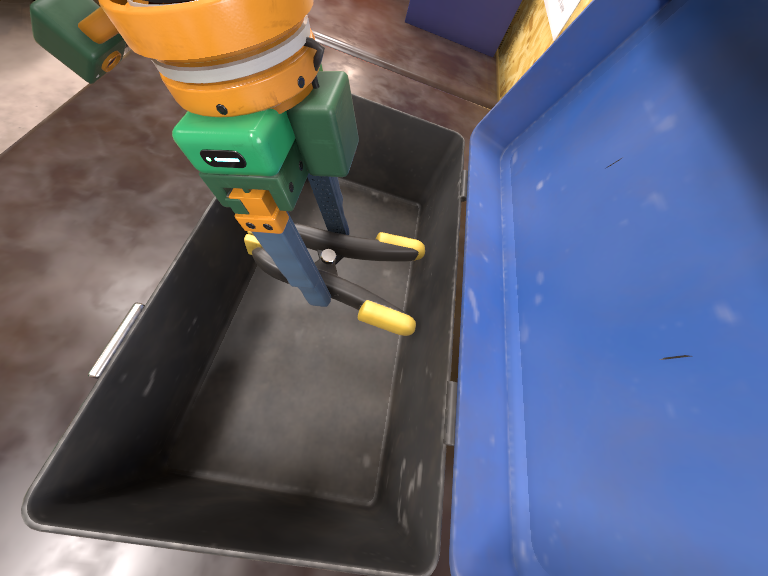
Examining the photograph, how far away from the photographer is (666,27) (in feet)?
0.73

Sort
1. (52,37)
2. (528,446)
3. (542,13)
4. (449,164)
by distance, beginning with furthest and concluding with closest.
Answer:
(542,13)
(449,164)
(528,446)
(52,37)

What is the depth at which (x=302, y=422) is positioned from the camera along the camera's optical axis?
278 millimetres

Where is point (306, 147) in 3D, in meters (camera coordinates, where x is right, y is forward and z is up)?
(-0.036, 0.135, 0.066)

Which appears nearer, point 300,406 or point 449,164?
point 300,406

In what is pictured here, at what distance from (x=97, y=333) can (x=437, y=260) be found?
1.098 feet

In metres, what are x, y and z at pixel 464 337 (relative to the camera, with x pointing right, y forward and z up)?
(0.061, 0.218, -0.037)

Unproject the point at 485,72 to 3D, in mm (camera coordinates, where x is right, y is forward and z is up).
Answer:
(244, 694, 519)

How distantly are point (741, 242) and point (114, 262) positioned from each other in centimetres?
48.5

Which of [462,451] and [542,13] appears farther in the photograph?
[542,13]

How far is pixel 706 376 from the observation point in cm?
13.5

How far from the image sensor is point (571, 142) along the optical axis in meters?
0.26

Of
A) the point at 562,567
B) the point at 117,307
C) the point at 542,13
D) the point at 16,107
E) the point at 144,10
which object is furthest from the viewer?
the point at 16,107

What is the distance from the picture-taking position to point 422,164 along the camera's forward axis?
15.12 inches

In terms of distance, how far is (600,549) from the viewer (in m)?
0.14

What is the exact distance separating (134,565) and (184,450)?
7.6 cm

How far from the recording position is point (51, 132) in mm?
348

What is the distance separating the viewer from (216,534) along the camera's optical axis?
152 millimetres

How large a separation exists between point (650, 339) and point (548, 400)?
0.07 metres

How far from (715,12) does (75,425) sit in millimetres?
462

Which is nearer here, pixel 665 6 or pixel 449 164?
pixel 665 6

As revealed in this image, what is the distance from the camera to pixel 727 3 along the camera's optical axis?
0.622 ft

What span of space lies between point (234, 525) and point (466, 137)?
0.63 meters
